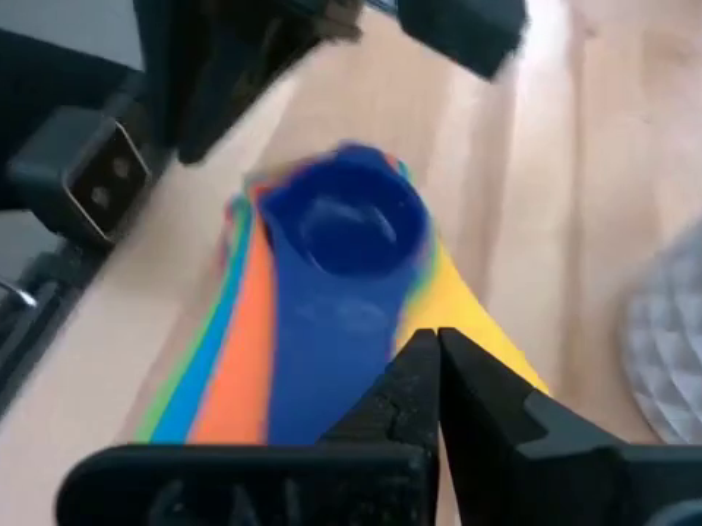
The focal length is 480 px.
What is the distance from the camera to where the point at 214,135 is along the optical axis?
0.179 metres

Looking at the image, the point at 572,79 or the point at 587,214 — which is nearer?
the point at 587,214

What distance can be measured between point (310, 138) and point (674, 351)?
0.721ft

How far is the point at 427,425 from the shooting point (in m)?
0.062

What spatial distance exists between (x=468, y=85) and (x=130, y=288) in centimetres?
24.8

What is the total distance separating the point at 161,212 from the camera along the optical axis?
256 mm

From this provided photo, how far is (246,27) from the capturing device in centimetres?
14.9

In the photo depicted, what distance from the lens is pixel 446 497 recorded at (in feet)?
0.617

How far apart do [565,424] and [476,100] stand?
294 mm

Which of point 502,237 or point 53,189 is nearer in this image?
point 53,189

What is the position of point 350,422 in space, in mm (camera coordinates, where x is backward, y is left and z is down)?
(-63, 0, 21)

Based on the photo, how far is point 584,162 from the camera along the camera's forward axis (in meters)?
0.290

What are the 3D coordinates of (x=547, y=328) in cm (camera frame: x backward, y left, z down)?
(-22.9, -9.9, 3.3)

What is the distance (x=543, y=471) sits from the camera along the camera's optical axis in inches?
1.88

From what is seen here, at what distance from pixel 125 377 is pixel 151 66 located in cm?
12.8

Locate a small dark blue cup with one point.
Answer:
(345, 221)

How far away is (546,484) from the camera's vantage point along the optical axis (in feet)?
0.154

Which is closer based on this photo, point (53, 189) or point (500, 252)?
point (53, 189)
